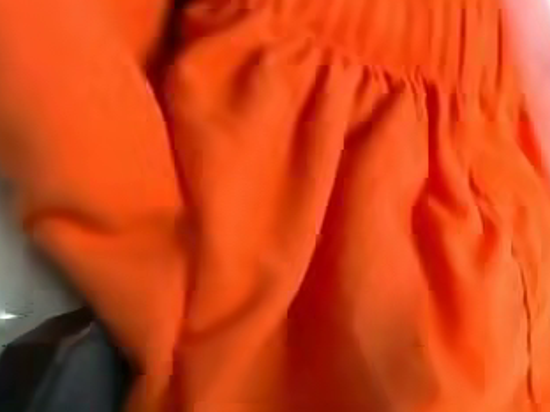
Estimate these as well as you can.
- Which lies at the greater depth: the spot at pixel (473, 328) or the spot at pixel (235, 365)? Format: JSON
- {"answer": "spot at pixel (473, 328)"}
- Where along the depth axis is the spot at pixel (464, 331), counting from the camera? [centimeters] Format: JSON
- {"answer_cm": 11.8}
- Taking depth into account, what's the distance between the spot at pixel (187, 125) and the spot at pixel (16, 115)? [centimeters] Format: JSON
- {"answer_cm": 2.4}
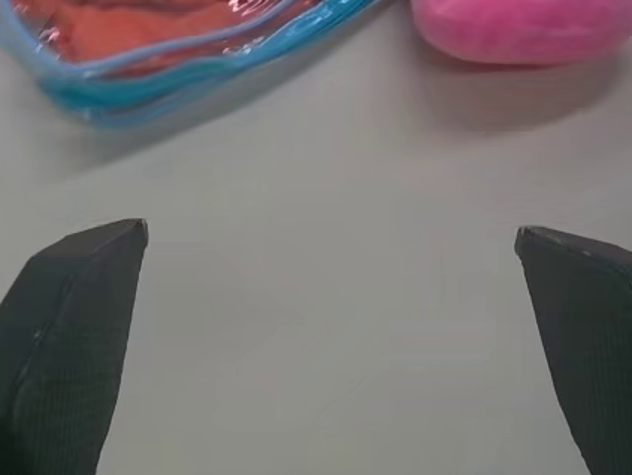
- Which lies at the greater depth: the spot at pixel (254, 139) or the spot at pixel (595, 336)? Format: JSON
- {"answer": "spot at pixel (254, 139)"}
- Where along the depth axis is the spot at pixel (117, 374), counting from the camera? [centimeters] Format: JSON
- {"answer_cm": 8.5}
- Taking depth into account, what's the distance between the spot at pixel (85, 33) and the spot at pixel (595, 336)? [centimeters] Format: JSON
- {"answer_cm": 26.1}
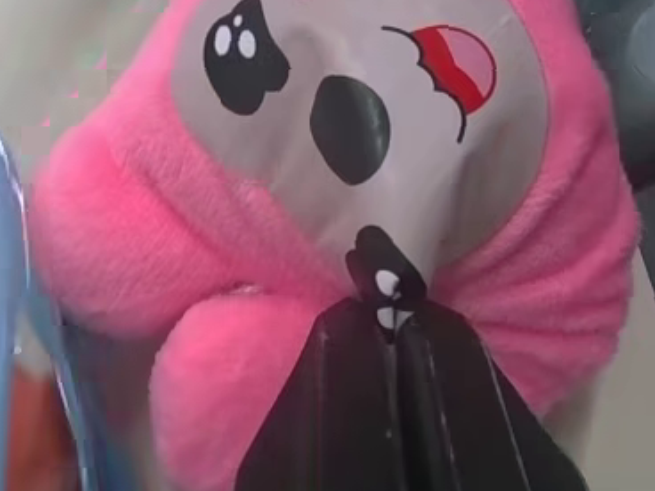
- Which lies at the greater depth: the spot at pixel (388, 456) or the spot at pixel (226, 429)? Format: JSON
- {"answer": "spot at pixel (226, 429)"}
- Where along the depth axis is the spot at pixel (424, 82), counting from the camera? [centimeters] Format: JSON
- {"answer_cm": 9.2}
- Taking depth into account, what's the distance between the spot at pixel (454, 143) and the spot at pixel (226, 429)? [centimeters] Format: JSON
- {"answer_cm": 4.9}
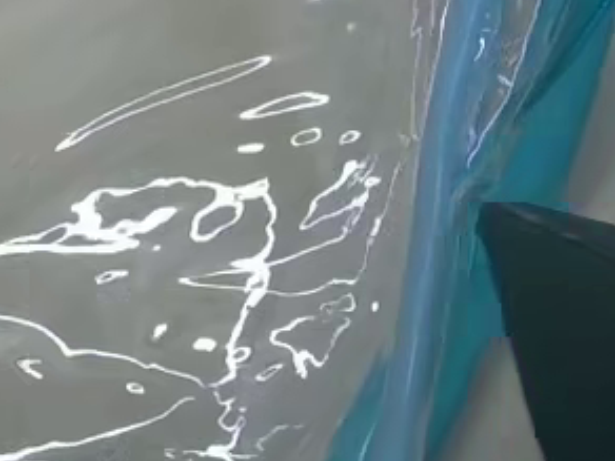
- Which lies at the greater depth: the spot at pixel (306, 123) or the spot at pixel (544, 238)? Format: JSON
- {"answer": "spot at pixel (306, 123)"}
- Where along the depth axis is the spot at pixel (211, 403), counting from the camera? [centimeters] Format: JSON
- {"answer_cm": 12.8}
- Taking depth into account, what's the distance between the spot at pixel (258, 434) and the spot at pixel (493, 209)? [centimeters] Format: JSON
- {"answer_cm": 4.9}
